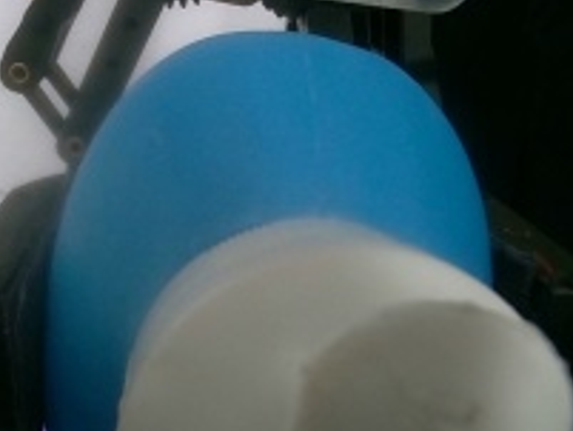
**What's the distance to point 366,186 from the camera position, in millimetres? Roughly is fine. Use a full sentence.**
The depth at point 366,186 is 75 mm.

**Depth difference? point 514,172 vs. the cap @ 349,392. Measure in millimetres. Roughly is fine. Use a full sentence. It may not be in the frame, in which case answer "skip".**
Subtracting the depth of the cap @ 349,392 from that of point 514,172 gives 448 mm.

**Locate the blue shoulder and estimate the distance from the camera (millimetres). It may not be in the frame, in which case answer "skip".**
263,152, 73 mm

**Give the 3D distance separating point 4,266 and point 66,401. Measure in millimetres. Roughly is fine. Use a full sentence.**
Point 66,401 lies at a distance from point 4,266 of about 19 mm.

